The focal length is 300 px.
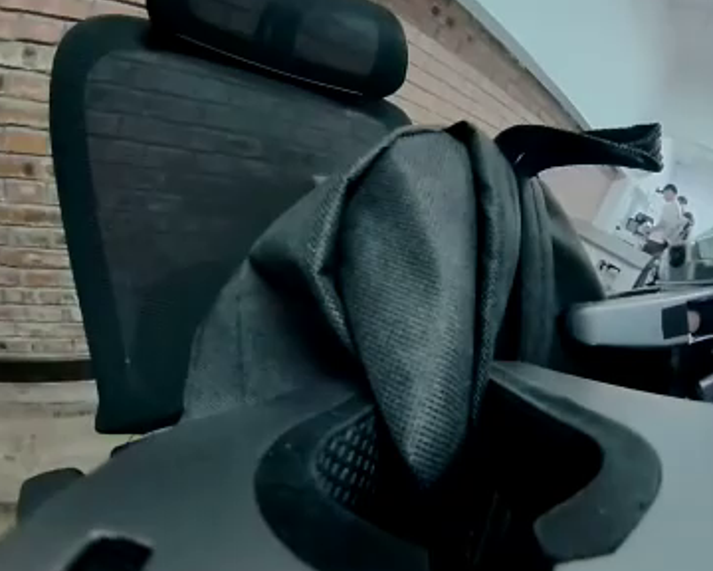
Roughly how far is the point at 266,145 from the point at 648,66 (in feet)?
9.537

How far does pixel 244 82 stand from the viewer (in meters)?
0.332

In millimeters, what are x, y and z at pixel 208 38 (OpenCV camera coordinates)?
(-195, -271, 278)

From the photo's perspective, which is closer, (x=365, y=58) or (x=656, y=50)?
(x=365, y=58)

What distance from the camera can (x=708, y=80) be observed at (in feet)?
3.905

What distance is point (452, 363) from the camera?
0.083 m

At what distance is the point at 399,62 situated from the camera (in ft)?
1.183

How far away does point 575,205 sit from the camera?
6.732 feet

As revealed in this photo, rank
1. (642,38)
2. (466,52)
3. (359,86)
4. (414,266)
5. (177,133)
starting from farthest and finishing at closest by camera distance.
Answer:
1. (642,38)
2. (466,52)
3. (359,86)
4. (177,133)
5. (414,266)

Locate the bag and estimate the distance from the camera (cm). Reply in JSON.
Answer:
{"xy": [405, 270], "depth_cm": 9.0}

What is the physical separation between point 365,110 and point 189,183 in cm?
27.6

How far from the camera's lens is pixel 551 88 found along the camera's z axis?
0.981m

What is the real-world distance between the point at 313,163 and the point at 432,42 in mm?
731

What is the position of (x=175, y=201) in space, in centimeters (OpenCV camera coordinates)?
(-22.8, -9.3, 35.4)

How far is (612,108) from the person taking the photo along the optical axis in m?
1.244

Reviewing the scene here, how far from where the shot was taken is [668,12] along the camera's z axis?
921 mm

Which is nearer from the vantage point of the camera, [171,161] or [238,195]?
[171,161]

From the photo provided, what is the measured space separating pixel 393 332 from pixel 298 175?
1.270 feet
